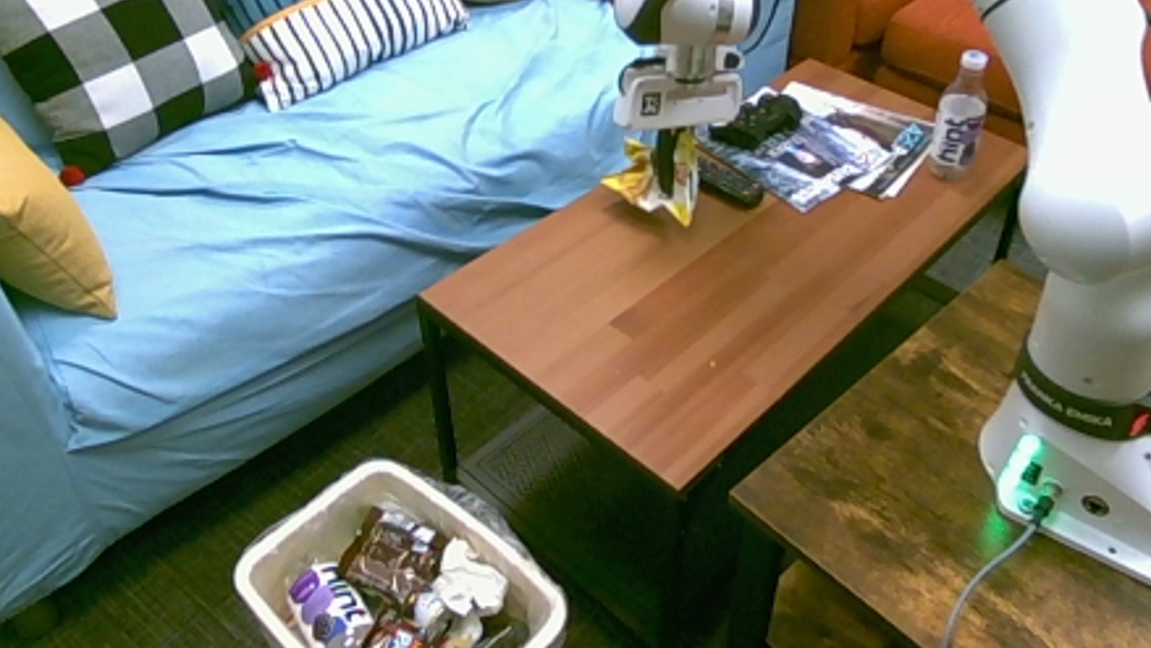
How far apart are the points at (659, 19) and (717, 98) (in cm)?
24.6
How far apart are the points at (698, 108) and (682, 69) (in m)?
0.08
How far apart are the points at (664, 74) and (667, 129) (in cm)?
8.0
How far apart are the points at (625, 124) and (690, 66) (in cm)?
11.5
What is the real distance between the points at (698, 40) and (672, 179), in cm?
24.5
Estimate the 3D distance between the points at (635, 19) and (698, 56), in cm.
15.8
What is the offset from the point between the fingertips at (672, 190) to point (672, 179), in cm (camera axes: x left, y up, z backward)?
0.1, 1.5, 1.9
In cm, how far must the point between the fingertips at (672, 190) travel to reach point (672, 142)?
7.6
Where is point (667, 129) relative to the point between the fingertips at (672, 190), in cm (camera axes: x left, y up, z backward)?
1.0, 8.3, 5.0
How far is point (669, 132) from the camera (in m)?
1.42
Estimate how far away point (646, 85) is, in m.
1.36
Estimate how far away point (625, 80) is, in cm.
136.2
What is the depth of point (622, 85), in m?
1.36
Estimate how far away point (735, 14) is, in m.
1.27
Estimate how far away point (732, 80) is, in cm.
144.6
